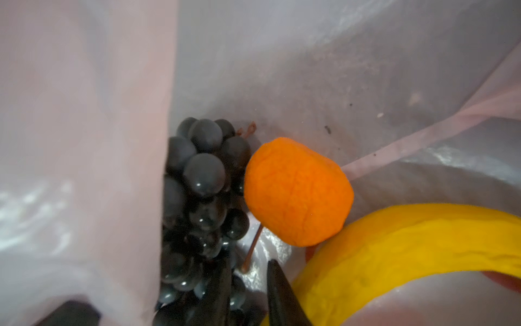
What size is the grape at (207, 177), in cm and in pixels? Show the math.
Real size: about 1.9 cm
Edges: (191, 157), (218, 192)
Apparent size = sqrt((218 - 191)^2 + (192 - 157)^2) = 44 px
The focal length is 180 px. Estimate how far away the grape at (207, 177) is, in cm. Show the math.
Depth = focal length * real size / apparent size = 180 * 1.9 / 44 = 7.8 cm
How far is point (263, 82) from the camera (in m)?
0.121
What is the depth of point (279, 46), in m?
0.116
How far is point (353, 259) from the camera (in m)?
0.085
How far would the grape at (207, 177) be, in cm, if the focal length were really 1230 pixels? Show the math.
Depth = focal length * real size / apparent size = 1230 * 1.9 / 44 = 53.1 cm
